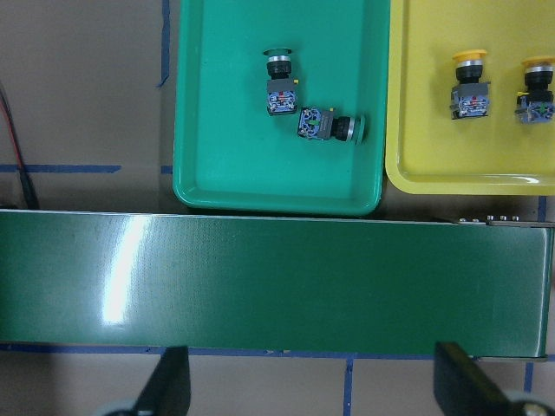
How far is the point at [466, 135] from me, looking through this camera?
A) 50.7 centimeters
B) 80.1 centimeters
A
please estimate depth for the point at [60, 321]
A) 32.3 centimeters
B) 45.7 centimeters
B
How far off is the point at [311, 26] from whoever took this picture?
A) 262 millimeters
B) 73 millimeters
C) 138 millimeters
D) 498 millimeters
D
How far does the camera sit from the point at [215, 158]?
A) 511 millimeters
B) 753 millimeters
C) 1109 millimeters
A
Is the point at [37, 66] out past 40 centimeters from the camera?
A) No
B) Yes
B
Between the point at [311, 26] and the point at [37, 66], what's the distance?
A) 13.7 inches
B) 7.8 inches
A
